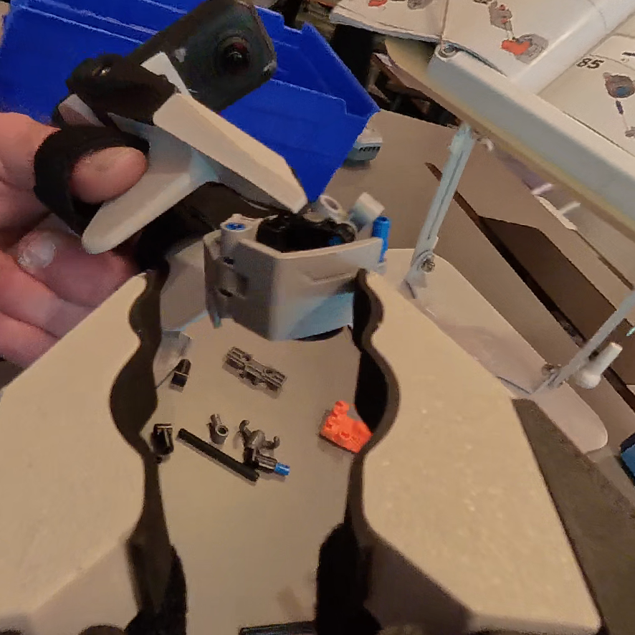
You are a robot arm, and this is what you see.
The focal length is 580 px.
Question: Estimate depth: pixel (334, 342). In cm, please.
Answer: 40

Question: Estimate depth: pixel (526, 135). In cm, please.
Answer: 34

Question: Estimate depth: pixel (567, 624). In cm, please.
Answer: 6

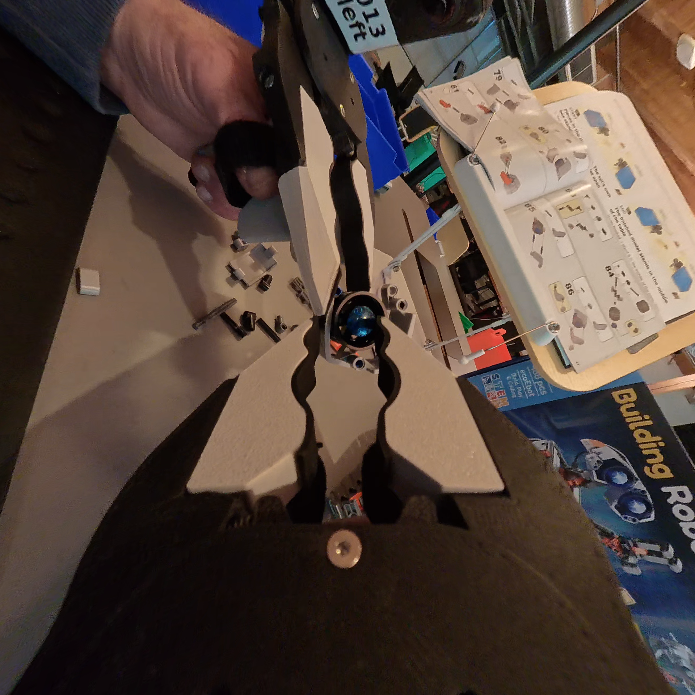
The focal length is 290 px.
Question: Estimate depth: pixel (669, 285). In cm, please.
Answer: 32

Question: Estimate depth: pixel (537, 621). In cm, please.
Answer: 4

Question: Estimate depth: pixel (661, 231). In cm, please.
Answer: 33

